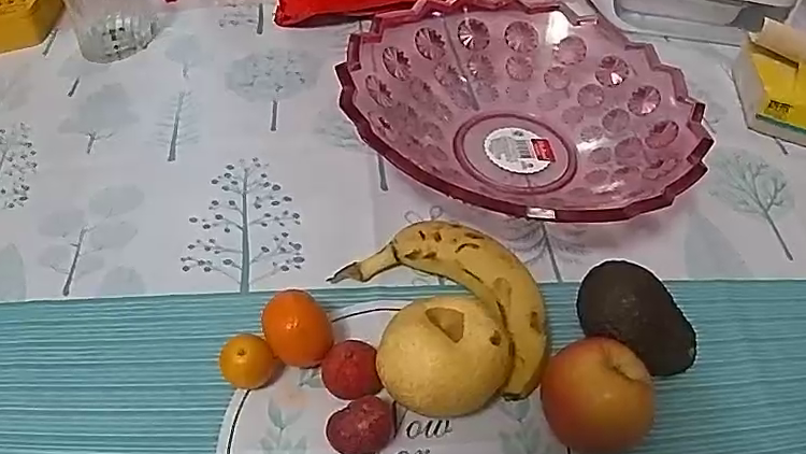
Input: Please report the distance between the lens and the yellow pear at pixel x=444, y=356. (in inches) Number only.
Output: 13.0
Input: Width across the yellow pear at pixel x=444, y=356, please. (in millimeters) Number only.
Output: 69
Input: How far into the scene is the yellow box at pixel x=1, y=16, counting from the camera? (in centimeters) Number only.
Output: 58.1
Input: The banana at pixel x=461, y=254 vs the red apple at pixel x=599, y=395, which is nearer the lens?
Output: red apple
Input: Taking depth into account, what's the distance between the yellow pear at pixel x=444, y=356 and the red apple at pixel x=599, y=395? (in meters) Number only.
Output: 0.083
